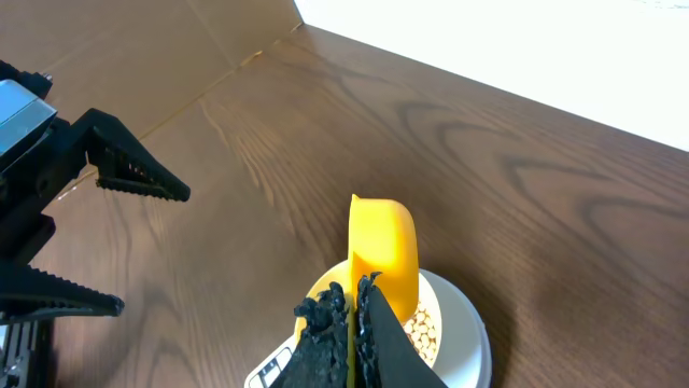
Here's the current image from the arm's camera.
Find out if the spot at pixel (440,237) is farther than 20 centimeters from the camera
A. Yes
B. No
A

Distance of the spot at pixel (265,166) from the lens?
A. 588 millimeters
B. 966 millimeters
A

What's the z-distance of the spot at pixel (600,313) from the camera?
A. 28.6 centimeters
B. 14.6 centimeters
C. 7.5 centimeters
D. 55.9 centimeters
A

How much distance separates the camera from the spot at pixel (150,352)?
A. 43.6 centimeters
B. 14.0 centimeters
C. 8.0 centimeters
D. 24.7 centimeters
A

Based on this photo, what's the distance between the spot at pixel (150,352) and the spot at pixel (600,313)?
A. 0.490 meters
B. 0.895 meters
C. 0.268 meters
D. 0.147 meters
A

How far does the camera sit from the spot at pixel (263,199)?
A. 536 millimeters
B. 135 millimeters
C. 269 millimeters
A

